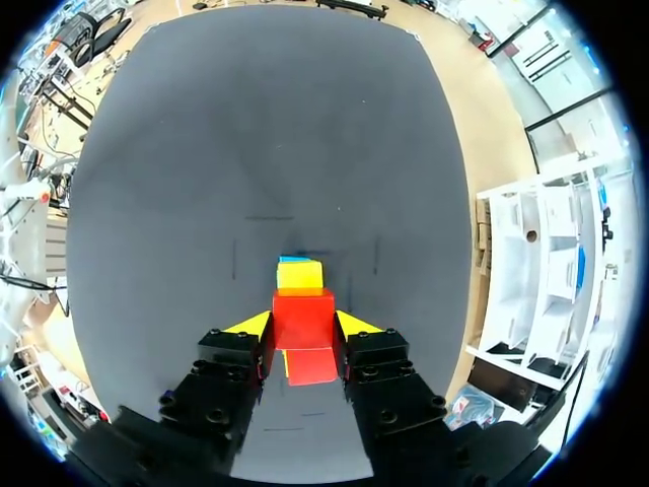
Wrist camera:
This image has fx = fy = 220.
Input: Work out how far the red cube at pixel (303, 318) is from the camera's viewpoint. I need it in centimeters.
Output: 10.2 centimeters
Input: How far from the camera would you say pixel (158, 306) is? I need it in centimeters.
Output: 20.2 centimeters
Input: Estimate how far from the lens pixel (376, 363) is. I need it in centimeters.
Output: 7.0 centimeters
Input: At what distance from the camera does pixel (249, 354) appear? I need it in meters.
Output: 0.069 meters
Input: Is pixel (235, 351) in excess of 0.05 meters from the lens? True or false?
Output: true
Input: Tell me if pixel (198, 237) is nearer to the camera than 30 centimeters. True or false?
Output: true
